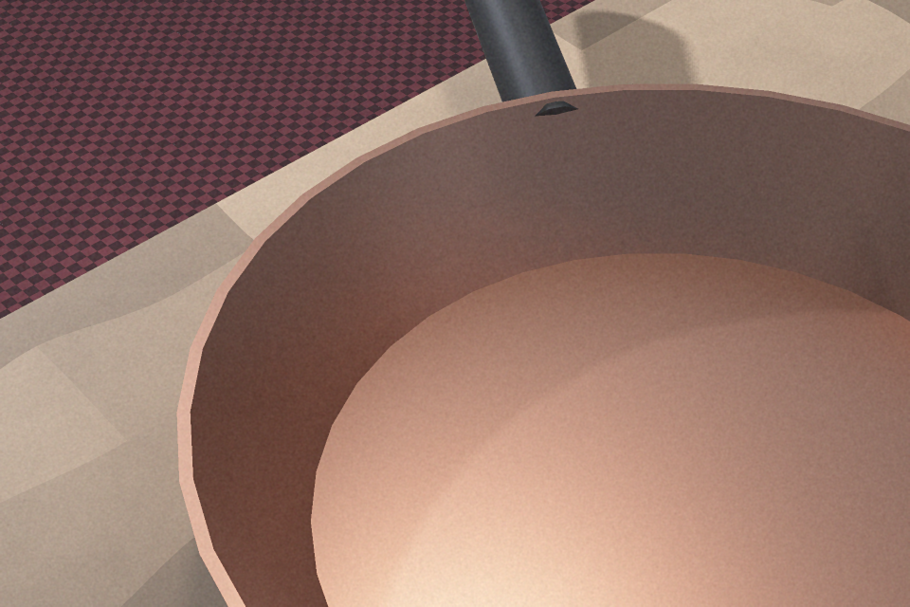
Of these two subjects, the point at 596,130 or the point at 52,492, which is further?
the point at 596,130

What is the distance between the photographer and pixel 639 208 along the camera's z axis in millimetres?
443

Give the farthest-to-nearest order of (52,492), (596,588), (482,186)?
(482,186), (52,492), (596,588)

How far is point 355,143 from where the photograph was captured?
49.5cm

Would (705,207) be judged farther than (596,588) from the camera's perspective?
Yes

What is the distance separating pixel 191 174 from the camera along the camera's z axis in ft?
5.280

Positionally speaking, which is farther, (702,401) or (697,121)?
(697,121)

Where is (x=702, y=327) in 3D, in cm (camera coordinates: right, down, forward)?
(6.9, 0.7, 42.2)

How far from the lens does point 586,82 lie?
0.518m

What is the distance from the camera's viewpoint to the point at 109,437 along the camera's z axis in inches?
15.76

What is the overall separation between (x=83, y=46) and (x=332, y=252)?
1477 mm

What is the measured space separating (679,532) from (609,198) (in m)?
0.113

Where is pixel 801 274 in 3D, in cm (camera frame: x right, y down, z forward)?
(10.0, -0.8, 43.8)

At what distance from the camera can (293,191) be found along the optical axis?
47.7 cm

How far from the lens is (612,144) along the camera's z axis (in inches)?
17.27

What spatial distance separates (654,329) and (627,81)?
128 millimetres

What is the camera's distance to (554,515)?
37.3 centimetres

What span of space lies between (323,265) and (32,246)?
3.905 feet

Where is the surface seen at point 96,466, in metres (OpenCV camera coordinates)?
(-0.092, 0.042, 0.393)

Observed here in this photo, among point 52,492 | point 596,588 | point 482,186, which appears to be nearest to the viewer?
point 596,588

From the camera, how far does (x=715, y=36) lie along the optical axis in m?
0.539

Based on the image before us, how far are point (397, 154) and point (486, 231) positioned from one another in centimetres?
3.6

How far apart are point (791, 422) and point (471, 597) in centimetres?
10.0
